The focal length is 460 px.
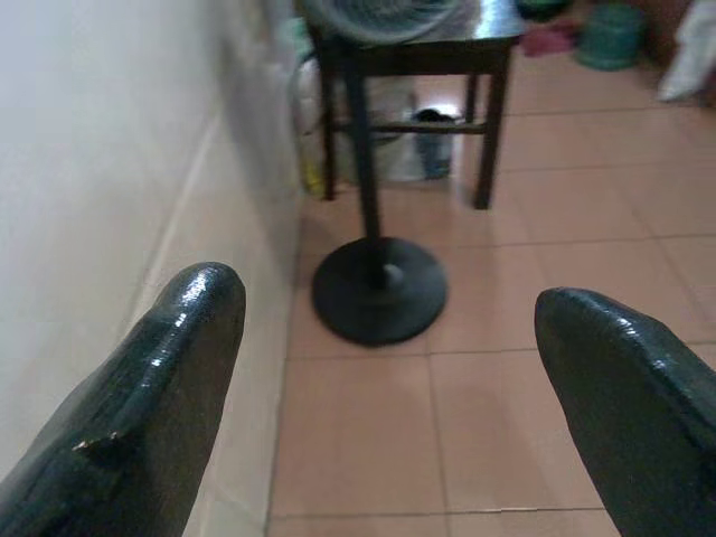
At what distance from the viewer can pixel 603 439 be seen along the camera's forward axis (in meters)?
0.08

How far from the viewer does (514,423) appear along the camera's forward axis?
79.3 cm

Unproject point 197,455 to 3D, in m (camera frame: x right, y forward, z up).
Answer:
(-0.028, 0.077, -0.032)

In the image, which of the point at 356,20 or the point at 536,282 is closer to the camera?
the point at 356,20

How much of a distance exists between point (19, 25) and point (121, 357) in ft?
0.96

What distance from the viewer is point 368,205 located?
0.80m

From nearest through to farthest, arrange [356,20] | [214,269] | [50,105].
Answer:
[214,269], [50,105], [356,20]

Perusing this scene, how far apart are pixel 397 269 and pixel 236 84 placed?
0.49 meters

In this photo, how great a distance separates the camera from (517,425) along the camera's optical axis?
0.79 metres

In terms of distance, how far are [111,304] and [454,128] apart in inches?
31.42

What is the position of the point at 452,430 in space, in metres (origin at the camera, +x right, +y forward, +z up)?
(0.160, 0.794, -0.282)

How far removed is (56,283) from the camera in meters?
0.28

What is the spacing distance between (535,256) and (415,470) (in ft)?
1.72

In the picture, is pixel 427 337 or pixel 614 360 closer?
pixel 614 360

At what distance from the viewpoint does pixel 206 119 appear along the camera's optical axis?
0.53 m

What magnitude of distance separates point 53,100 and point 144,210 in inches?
4.56

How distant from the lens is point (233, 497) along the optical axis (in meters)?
0.57

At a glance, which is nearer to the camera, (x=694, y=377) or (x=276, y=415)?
(x=694, y=377)

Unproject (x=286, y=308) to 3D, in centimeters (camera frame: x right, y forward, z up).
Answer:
(-14.7, 90.9, -7.9)

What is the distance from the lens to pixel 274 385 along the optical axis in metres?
0.81

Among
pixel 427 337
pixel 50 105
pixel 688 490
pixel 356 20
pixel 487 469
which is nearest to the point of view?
pixel 688 490

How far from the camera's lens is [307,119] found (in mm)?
1053

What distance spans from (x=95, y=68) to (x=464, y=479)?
0.74m
